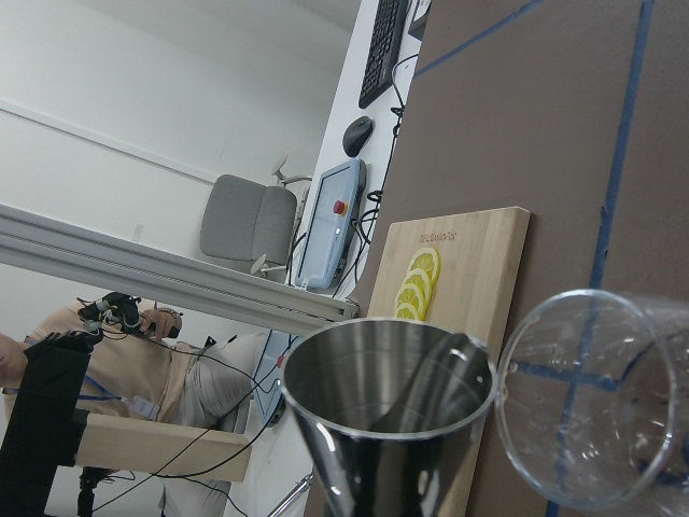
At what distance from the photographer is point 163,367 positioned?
1.680m

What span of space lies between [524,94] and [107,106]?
234.3cm

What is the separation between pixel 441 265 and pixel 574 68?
228 mm

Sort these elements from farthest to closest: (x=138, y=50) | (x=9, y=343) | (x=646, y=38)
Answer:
(x=138, y=50)
(x=9, y=343)
(x=646, y=38)

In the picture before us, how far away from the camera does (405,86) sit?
1.059 m

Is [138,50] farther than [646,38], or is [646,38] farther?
[138,50]

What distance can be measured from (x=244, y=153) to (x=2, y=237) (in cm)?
218.5

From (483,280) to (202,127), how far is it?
236.4cm

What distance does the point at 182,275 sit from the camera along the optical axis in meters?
0.616

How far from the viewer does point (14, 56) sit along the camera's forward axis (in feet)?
7.296

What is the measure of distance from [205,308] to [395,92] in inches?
27.64

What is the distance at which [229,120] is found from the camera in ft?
8.598

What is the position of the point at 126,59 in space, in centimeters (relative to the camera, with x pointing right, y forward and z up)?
(-105.8, 241.9, 97.6)

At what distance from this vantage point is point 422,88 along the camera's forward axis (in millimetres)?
740

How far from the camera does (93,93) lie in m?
2.353

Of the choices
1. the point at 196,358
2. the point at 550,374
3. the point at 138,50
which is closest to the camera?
the point at 550,374

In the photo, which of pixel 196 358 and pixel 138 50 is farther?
pixel 138 50

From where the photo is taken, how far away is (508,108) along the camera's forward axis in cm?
54.0

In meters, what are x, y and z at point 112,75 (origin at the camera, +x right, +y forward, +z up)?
(-1.113, 2.391, 0.887)

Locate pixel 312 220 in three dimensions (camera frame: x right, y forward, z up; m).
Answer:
(-0.081, 1.256, 0.103)

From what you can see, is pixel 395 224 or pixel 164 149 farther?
pixel 164 149

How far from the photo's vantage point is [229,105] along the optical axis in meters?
2.622

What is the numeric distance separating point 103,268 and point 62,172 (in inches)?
80.03
